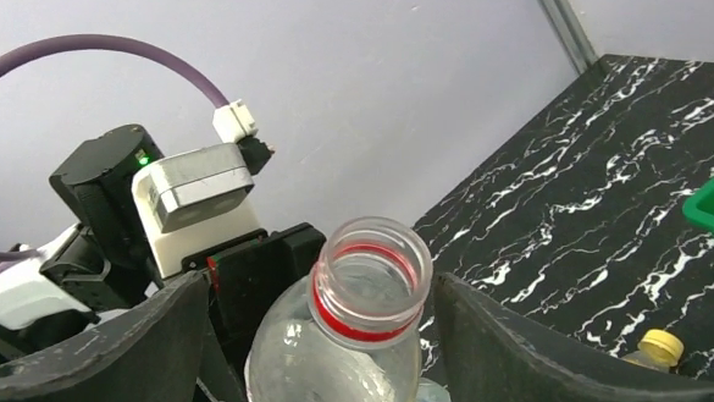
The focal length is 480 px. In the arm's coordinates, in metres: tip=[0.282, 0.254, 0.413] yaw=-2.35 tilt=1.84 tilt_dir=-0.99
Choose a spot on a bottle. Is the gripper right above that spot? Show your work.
Bottle: pixel (660, 351)
Spot straight below the gripper: below the picture
Error right in the picture ≈ 0.099 m
Error up in the picture ≈ 0.187 m
Picture right, in the arm's axes = (cos(yaw), sin(yaw)) = (cos(-2.35), sin(-2.35)) = (-0.703, -0.711)
Picture up, in the arm's axes = (-sin(yaw), cos(yaw)) = (0.711, -0.703)
Move = error right × picture right + error up × picture up = 0.099 × (-0.703, -0.711) + 0.187 × (0.711, -0.703) = (0.063, -0.202) m
Target = tip + move = (0.282, 0.254) + (0.063, -0.202) = (0.345, 0.052) m
Distance to move = √(0.063² + (-0.202)²) = 0.212 m
Lined up (within 0.02 m)? 0.212 ≥ 0.02, so no
